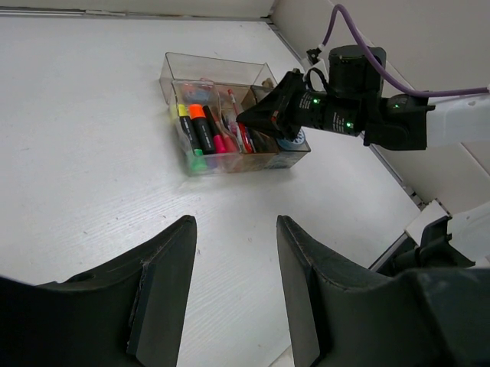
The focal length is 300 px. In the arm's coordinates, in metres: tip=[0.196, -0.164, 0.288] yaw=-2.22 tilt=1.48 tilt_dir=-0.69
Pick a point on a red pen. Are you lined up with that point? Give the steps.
Red pen: at (246, 139)
Where the gripper would land if it went straight down: (149, 318)
Offset right in the image ~ 0.119 m
Offset up in the image ~ 0.311 m
Image right, in the arm's axes = (cos(yaw), sin(yaw)) = (cos(-2.22), sin(-2.22)) = (-0.605, -0.797)
Image up, in the arm's axes = (-sin(yaw), cos(yaw)) = (0.797, -0.605)
Move = offset right * image right + offset up * image up = 0.119 * (-0.605, -0.797) + 0.311 * (0.797, -0.605) = (0.176, -0.283) m
New position = tip + move = (0.196, -0.164) + (0.176, -0.283) = (0.372, -0.447) m
Length of the move = sqrt(0.176**2 + (-0.283)**2) = 0.333 m
Lined up (within 0.02 m)? 0.333 >= 0.02, so no
